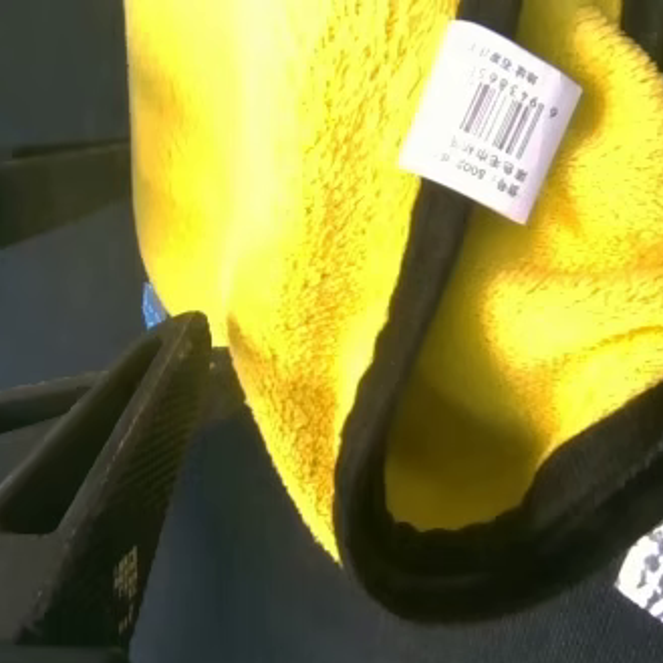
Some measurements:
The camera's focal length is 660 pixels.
### From this vantage point, how far off is the yellow towel at (319, 303)?
Approx. 11.0 cm

### How wide should I open the fingers to get around the small white tag at (490, 123)?
Approx. 2.1 cm

### the depth at the small white tag at (490, 123)?
Approx. 9.6 cm

### What is the true 3D distance from the small white tag at (490, 123) to the yellow towel at (319, 303)?
Approx. 3.9 cm

